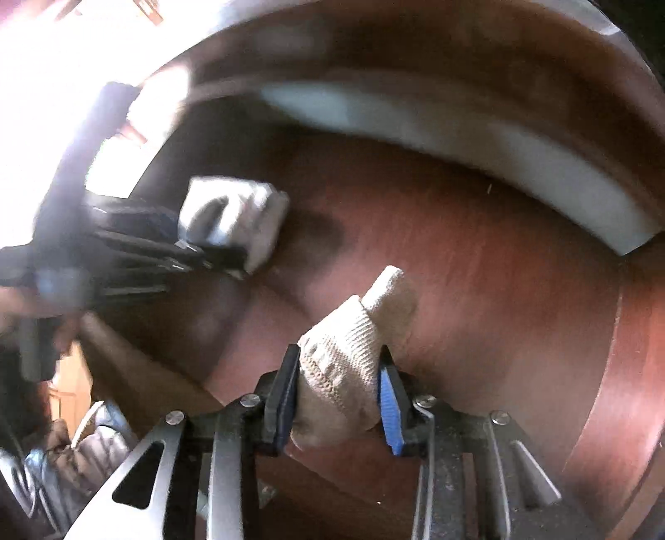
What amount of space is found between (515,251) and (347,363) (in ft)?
0.390

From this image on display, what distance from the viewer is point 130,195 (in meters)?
0.148

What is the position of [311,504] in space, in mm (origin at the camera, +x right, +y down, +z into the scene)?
(-15, 133, 113)

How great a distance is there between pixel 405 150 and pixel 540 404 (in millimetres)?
191

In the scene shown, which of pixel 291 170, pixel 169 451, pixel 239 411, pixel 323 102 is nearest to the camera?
pixel 169 451

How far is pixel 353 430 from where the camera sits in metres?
0.093

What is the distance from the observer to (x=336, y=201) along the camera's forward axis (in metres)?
0.170

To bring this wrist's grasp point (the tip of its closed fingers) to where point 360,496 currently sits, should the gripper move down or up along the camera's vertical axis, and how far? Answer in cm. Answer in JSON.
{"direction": "down", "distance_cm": 8.8}

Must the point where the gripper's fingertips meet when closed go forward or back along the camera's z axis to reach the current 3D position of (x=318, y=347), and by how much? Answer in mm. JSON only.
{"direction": "back", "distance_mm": 30}

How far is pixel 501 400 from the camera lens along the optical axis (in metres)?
0.109

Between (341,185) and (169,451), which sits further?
(341,185)

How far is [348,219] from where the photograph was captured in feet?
0.536

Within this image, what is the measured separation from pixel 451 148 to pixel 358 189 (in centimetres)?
7.1

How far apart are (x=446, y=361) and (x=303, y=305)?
90 millimetres

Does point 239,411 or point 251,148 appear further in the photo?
point 251,148

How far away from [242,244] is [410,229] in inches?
3.99

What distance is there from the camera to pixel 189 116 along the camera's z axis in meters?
0.156

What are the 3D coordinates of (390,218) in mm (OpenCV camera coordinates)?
(35, -43, 155)

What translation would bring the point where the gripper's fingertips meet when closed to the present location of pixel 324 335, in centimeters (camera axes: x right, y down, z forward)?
(-0.6, -1.7, -2.7)

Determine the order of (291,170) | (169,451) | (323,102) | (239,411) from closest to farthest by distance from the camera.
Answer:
(169,451)
(239,411)
(323,102)
(291,170)

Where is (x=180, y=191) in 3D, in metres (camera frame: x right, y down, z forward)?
(-0.139, -0.085, 0.187)

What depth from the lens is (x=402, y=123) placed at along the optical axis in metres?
0.138

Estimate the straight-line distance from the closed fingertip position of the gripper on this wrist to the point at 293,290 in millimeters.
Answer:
54

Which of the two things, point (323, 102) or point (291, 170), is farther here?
point (291, 170)

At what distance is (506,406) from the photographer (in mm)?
107

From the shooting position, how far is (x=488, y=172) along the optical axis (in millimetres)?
136

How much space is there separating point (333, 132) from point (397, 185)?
77mm
